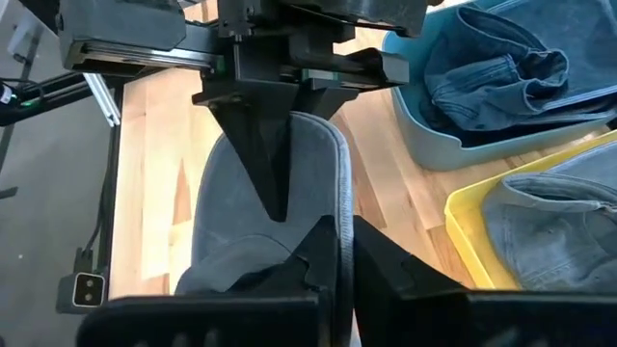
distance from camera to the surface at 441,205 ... 40.8 centimetres
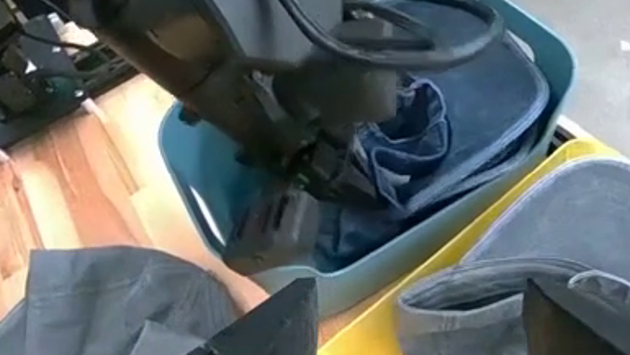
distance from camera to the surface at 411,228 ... 35.7 centimetres
